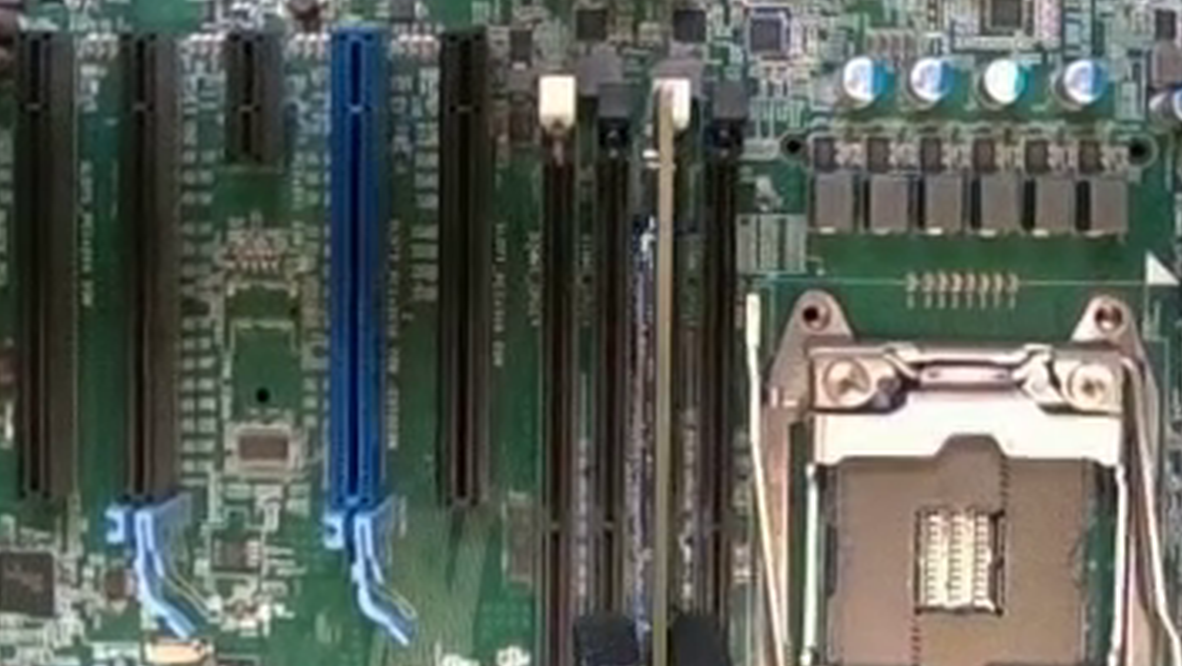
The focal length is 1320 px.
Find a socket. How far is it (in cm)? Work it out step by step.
Pixel: (966, 550)
Edges: (820, 557), (1136, 524)
Span in the image = sqrt((1136 - 820)^2 + (557 - 524)^2) = 318 px
Physical span: about 6.0 cm
Depth = focal length * physical span / span in the image = 1320 * 6.0 / 318 = 24.9 cm
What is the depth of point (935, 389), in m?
0.247
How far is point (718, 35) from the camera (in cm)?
25.4
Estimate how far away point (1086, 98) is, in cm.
24.4
